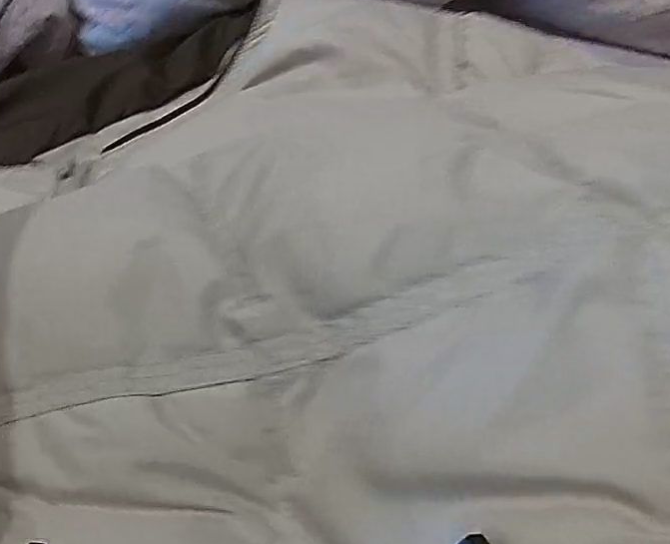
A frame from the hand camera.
Q: What is the distance between the camera and the point at 592,337, in m? Just the number.
A: 0.154
Q: Okay, the point at 249,311 versus the point at 307,522: which one's closer to the camera?
A: point at 307,522
Q: What's the 3D distance the point at 216,60 to the point at 332,378, in m? Just the number.
A: 0.156
Q: Find the depth of the point at 332,378. Answer in m. Just the number.
A: 0.153
Q: Checking: how far is the point at 123,335 from the point at 307,522, in m? Just the number.
A: 0.073
Q: Identify whichever of the point at 368,279 and the point at 216,60 lies farther from the camera.
A: point at 216,60
Q: How far does the point at 123,335 lie from the point of view of this shot, in m? Just the number.
A: 0.162
